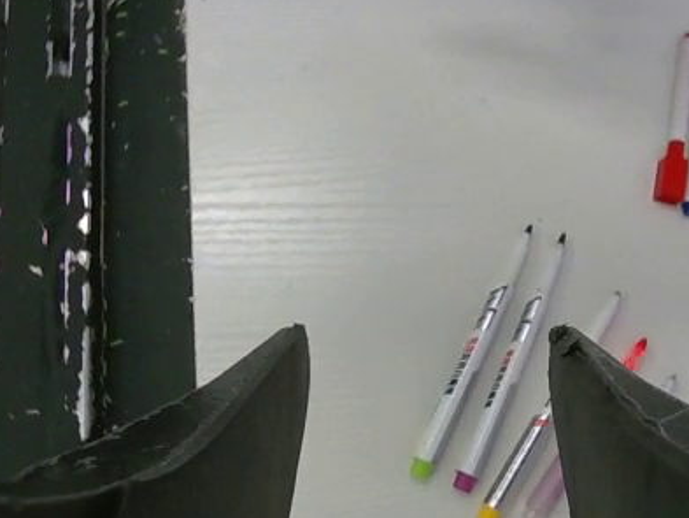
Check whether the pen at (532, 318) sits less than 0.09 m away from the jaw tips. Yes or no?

No.

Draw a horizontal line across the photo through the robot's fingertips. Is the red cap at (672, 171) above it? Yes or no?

Yes.

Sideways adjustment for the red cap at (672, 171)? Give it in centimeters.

Right 12.8 cm.

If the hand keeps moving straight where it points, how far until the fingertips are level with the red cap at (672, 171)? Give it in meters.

0.183 m.

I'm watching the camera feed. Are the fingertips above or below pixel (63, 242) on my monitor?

Below.

